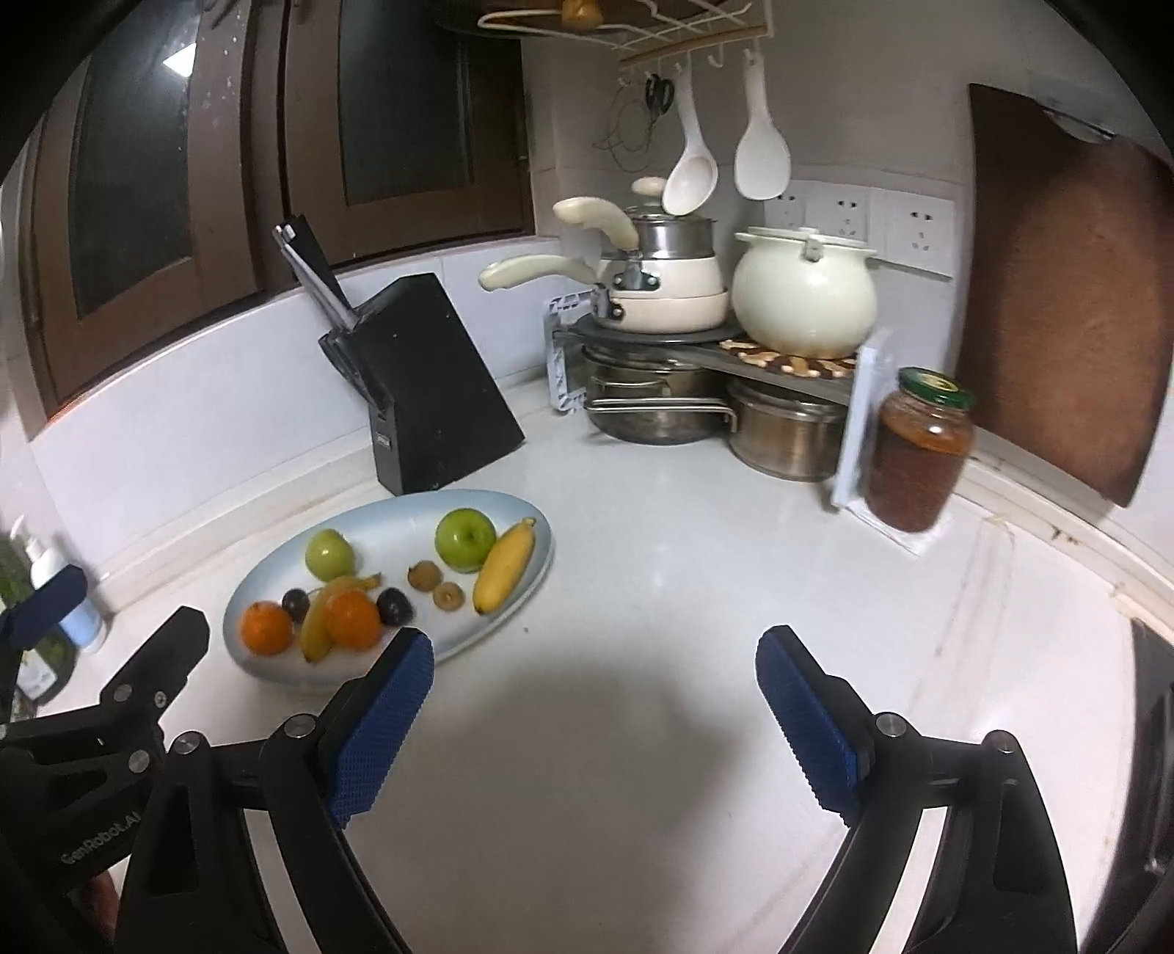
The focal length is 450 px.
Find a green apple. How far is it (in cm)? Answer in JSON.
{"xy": [467, 534], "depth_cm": 34.2}
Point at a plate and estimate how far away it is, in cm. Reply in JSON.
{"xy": [389, 534], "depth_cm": 41.1}
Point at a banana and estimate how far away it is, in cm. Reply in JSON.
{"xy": [507, 561], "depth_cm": 32.9}
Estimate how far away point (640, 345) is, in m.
0.471
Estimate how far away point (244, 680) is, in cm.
26.5
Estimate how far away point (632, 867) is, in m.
0.174
